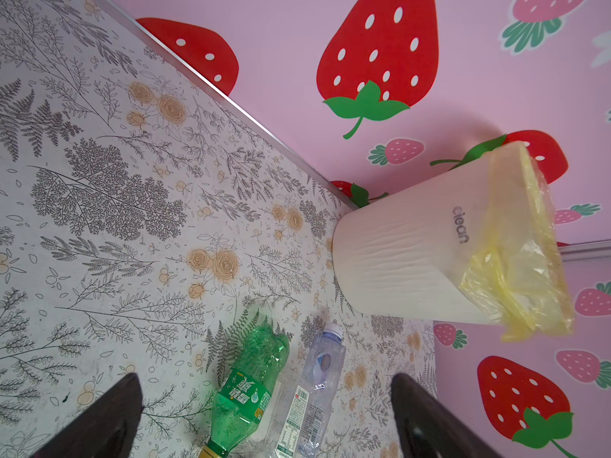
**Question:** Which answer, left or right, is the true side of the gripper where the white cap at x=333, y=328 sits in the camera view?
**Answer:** right

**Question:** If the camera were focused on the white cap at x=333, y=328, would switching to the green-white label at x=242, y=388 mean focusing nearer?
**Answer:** yes

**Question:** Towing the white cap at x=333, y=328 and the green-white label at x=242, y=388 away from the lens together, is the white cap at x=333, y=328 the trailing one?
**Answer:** no

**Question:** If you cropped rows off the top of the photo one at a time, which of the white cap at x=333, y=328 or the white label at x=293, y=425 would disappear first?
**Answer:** the white cap

